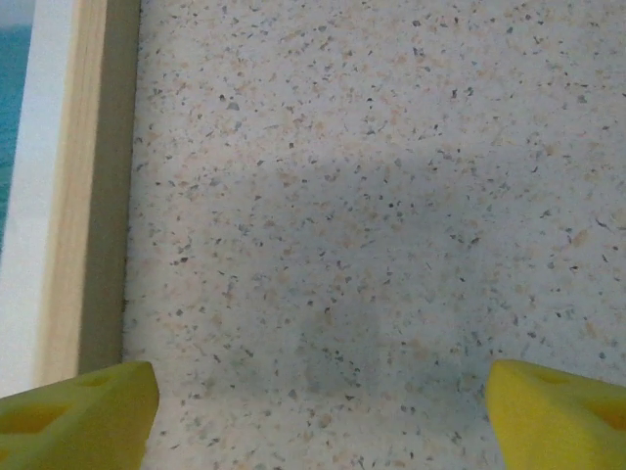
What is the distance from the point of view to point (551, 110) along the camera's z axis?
0.157 meters

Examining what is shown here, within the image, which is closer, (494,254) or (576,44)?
(494,254)

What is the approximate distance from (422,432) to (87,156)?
0.152 meters

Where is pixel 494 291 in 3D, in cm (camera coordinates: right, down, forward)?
(6.6, 1.9, 13.9)

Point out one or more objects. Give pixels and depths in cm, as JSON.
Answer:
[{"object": "white mat strip", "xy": [39, 196], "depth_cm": 15.9}]

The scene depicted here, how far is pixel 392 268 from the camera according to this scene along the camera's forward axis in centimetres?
14.3

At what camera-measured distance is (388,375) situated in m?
0.134

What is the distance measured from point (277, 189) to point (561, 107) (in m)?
0.123

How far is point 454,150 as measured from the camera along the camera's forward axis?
15.5 cm

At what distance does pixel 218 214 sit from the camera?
0.502ft

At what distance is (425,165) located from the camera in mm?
154

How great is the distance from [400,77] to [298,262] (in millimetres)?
92

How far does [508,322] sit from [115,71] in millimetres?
182

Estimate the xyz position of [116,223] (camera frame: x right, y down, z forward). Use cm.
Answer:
(-7.6, -0.6, 14.6)

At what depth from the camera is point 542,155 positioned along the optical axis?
15.2 centimetres

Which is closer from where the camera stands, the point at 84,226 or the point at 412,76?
the point at 84,226

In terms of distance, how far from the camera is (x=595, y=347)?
0.132 m

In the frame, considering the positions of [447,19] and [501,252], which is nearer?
[501,252]
